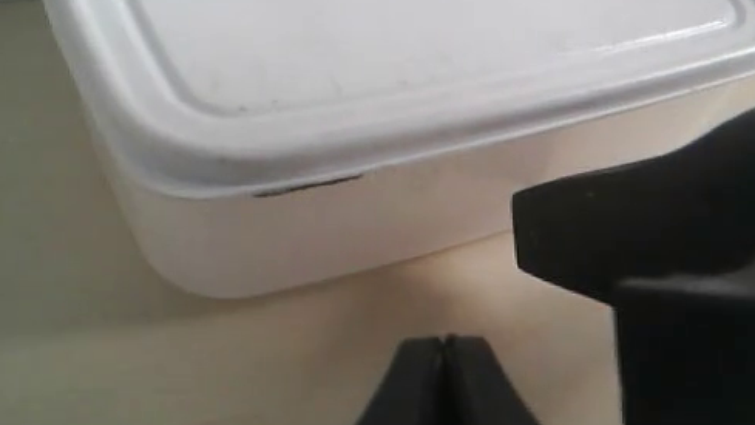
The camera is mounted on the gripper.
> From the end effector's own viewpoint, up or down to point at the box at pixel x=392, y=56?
Up
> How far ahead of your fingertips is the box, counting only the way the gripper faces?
7.2 cm
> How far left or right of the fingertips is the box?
Left 1.1 cm
